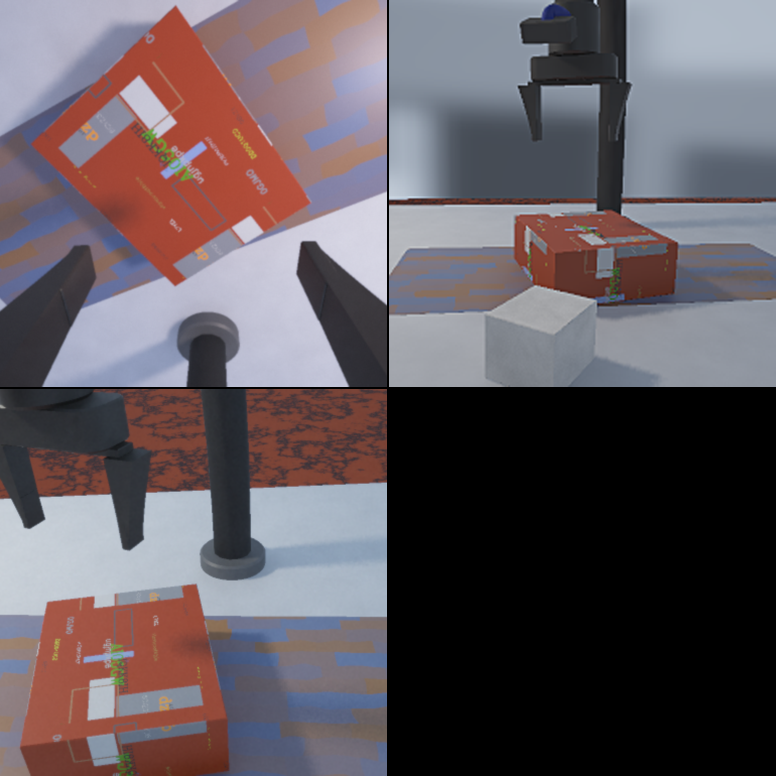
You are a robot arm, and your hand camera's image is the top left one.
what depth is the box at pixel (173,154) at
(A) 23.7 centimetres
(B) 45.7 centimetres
A
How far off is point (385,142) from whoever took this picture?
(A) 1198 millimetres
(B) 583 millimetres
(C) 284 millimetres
C
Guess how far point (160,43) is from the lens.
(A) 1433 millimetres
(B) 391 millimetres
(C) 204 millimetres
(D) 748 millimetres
C
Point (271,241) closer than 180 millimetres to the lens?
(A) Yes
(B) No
B
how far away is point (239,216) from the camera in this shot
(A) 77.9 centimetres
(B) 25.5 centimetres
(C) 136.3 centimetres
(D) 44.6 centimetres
B
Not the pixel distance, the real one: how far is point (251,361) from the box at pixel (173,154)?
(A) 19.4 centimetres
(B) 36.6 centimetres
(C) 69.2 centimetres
B
